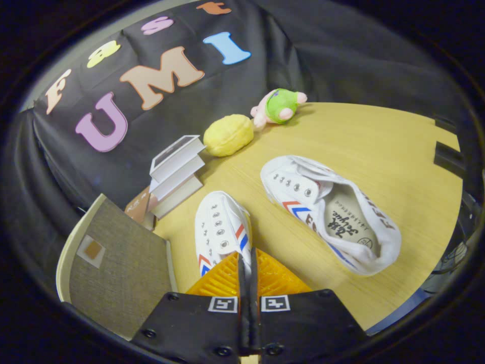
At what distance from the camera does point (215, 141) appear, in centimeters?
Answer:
About 44.5 centimeters from the camera.
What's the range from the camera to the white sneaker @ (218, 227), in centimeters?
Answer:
The depth is 16.7 centimeters.
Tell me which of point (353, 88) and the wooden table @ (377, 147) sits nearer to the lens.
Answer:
The wooden table @ (377, 147).
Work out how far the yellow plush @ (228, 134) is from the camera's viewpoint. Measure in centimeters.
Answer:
It's roughly 43.9 centimeters from the lens.
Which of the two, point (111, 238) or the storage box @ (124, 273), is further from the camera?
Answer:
Point (111, 238) lies farther out.
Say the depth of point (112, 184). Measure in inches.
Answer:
I'd say 27.3 inches.
